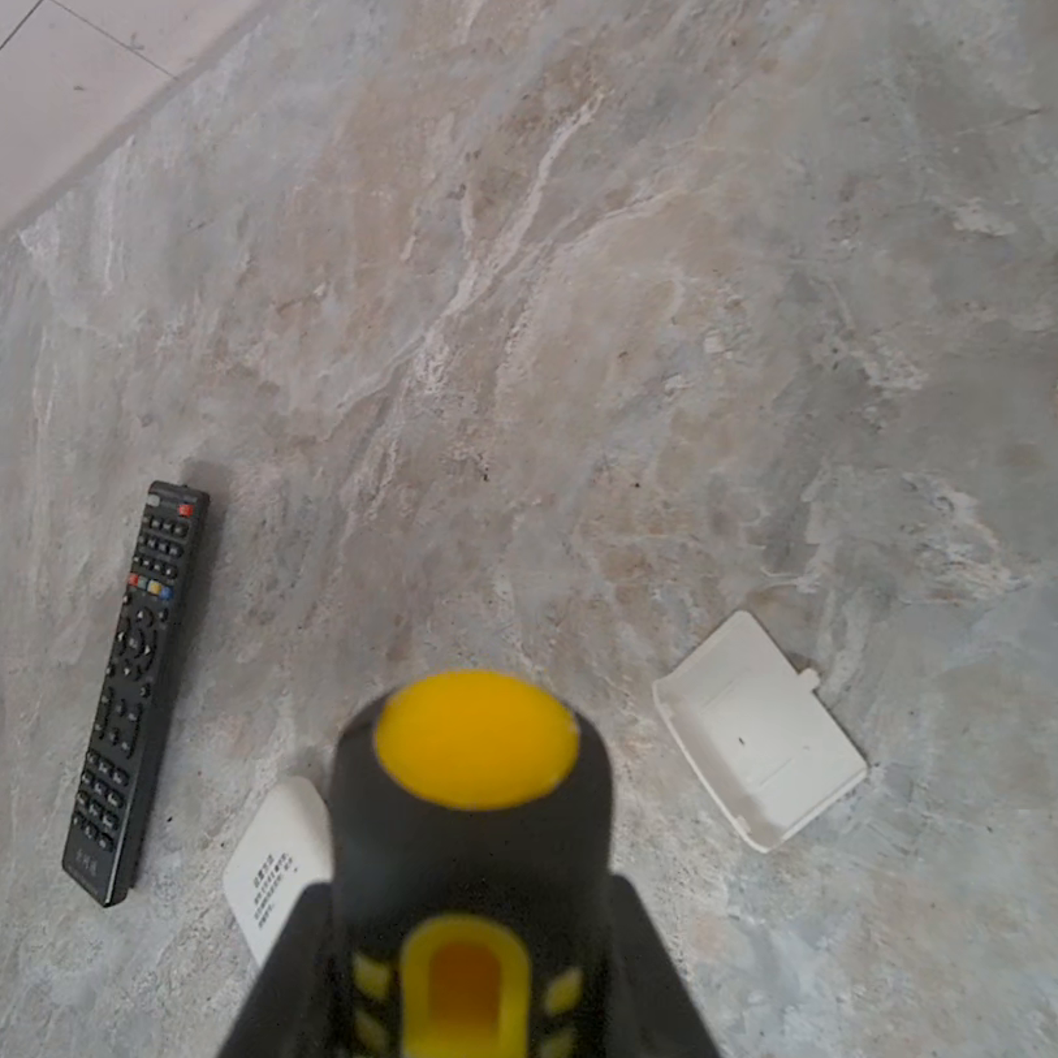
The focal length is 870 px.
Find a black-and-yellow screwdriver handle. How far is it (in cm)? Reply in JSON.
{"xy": [467, 765], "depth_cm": 7.4}
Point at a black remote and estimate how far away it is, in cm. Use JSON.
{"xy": [138, 694], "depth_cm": 39.7}
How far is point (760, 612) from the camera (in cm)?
24.4
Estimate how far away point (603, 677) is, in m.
0.27
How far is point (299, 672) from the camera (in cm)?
36.0
